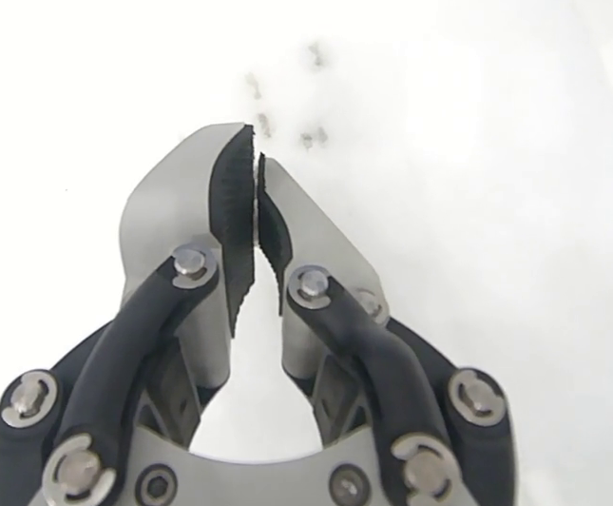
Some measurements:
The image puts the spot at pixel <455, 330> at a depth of 154 millimeters.
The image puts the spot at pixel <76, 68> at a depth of 160 millimeters.
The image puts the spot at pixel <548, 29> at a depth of 130 millimeters.
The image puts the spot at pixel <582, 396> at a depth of 151 millimeters.
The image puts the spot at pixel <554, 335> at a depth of 149 millimeters.
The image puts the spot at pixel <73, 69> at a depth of 160 millimeters.
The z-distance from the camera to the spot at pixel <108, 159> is 165 millimeters.
